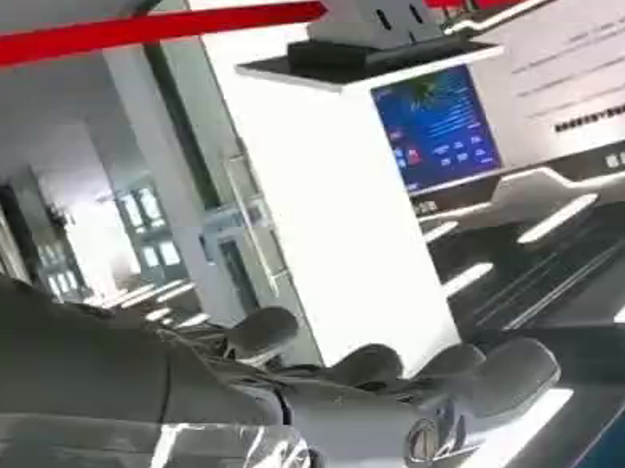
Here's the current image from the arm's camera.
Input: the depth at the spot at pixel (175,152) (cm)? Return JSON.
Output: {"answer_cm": 385.7}
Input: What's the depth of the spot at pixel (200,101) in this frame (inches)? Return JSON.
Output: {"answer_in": 135.2}
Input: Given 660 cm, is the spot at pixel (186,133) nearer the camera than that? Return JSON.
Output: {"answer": true}
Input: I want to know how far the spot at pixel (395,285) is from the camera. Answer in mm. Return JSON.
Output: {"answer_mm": 3648}
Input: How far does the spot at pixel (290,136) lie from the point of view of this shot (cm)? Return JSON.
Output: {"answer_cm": 337.1}
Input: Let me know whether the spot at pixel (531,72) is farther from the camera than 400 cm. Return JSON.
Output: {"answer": true}
